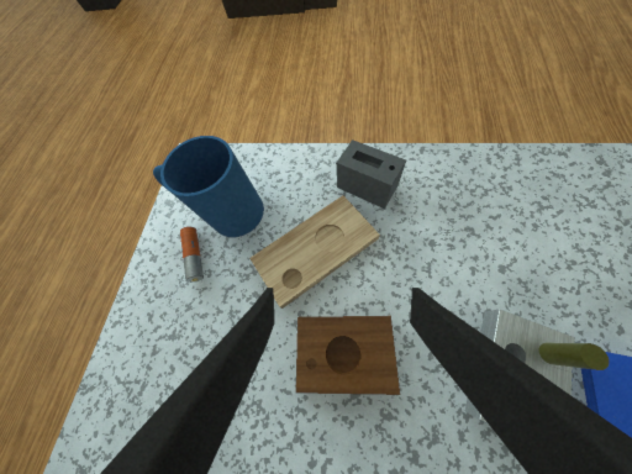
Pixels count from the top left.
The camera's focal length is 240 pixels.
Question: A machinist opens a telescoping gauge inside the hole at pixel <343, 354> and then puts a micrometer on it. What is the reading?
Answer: 3cm

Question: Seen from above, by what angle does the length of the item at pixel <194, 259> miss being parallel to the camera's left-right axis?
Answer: 71 degrees

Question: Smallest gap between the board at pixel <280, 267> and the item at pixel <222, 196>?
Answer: 4cm

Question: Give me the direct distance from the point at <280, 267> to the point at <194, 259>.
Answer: 10cm

